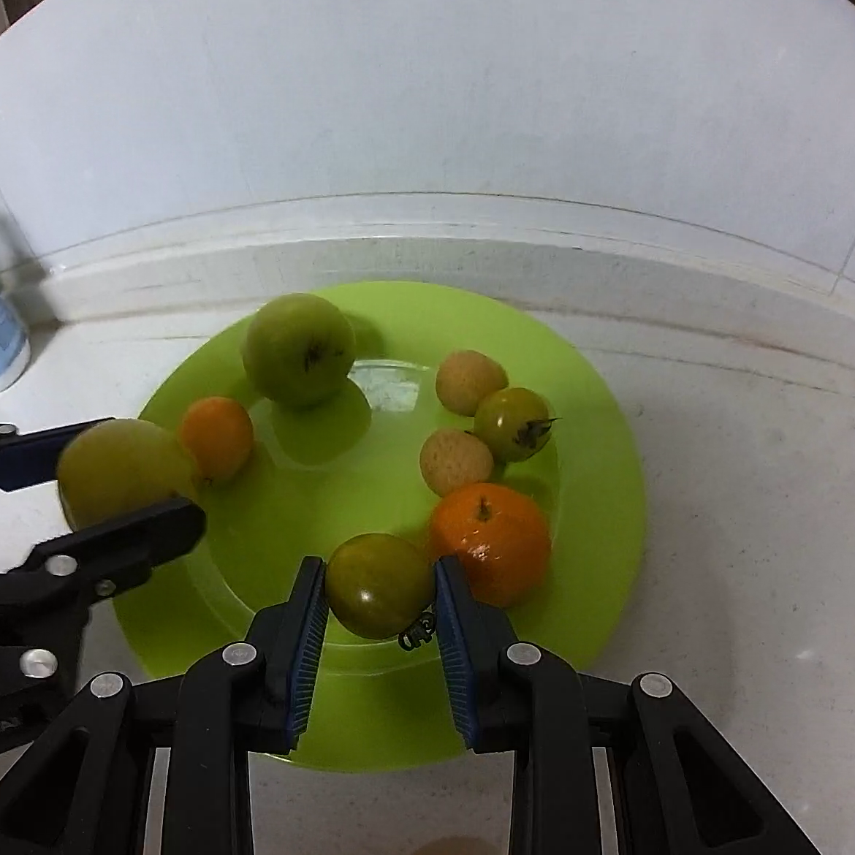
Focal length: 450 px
Suppose someone mistakenly exchanged the positions of the small green fruit @ (x=298, y=346) and the larger orange @ (x=484, y=524). Would the larger orange @ (x=484, y=524) end up on the right or left of the small green fruit @ (x=298, y=346) from this camera's view? Left.
Someone sharing the camera's viewpoint is told to glance toward the small green fruit @ (x=298, y=346). With 12 o'clock straight ahead, should they glance nearer 3 o'clock or 9 o'clock? 9 o'clock.
